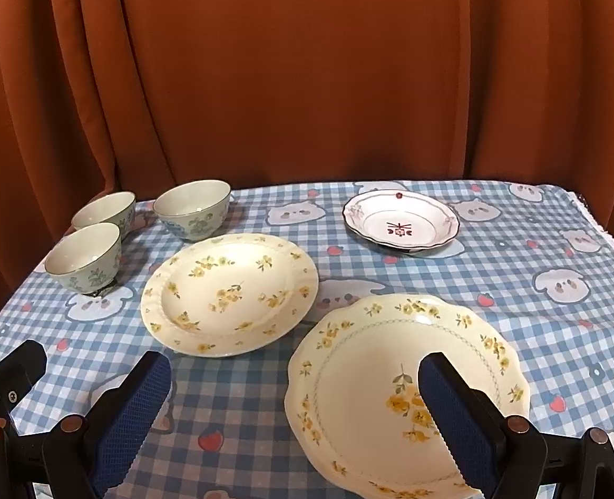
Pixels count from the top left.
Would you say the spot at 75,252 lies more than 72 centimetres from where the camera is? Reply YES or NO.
NO
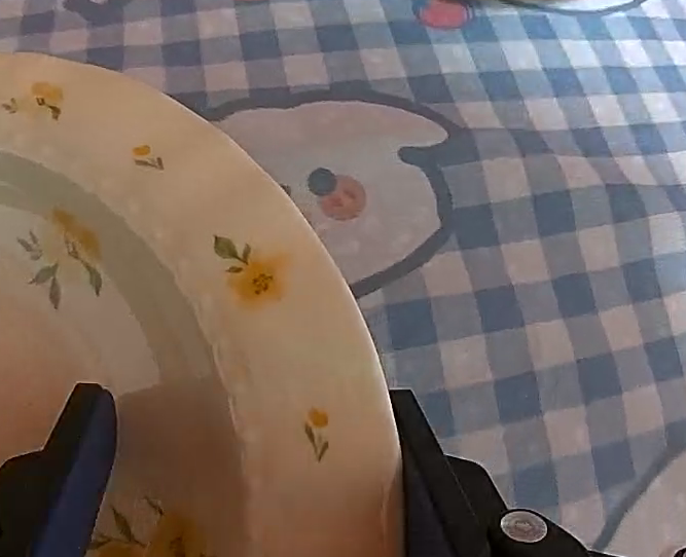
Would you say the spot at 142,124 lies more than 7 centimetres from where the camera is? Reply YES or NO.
YES
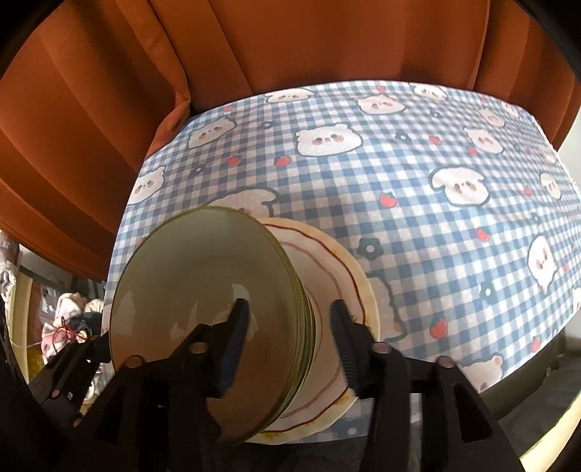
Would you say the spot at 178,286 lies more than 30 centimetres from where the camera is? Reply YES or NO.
NO
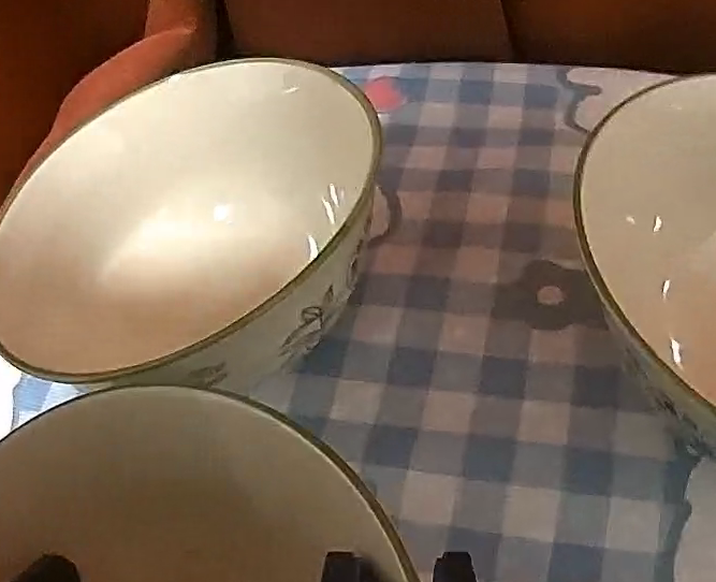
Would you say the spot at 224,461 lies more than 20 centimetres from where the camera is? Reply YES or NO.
NO
